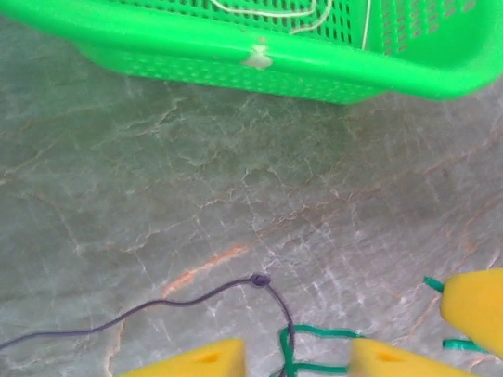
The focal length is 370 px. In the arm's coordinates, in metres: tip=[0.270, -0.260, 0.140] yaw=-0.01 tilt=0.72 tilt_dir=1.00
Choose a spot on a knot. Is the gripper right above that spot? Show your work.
Knot: at (258, 279)
Going straight down, the gripper lands at: (205, 312)
Offset right in the picture ≈ 0.032 m
Offset up in the picture ≈ 0.018 m
Picture right, in the arm's axes = (cos(yaw), sin(yaw)) = (cos(-0.01), sin(-0.01)) = (1.000, -0.010)
Picture up, in the arm's axes = (-sin(yaw), cos(yaw)) = (0.010, 1.000)
Move = offset right × picture right + offset up × picture up = 0.032 × (1.000, -0.010) + 0.018 × (0.010, 1.000) = (0.032, 0.018) m
Goal = tip + move = (0.270, -0.260) + (0.032, 0.018) = (0.302, -0.242) m
Distance to move = √(0.032² + 0.018²) = 0.037 m
Lined up (within 0.02 m)? 0.037 ≥ 0.02, so no
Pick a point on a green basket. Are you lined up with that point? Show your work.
Green basket: at (428, 47)
Going straight down, the gripper lands at: (205, 312)
Offset right in the picture ≈ 0.123 m
Offset up in the picture ≈ 0.159 m
Picture right, in the arm's axes = (cos(yaw), sin(yaw)) = (cos(-0.01), sin(-0.01)) = (1.000, -0.010)
Picture up, in the arm's axes = (-sin(yaw), cos(yaw)) = (0.010, 1.000)
Move = offset right × picture right + offset up × picture up = 0.123 × (1.000, -0.010) + 0.159 × (0.010, 1.000) = (0.125, 0.158) m
Goal = tip + move = (0.270, -0.260) + (0.125, 0.158) = (0.395, -0.102) m
Distance to move = √(0.125² + 0.158²) = 0.201 m
Lined up (within 0.02 m)? 0.201 ≥ 0.02, so no
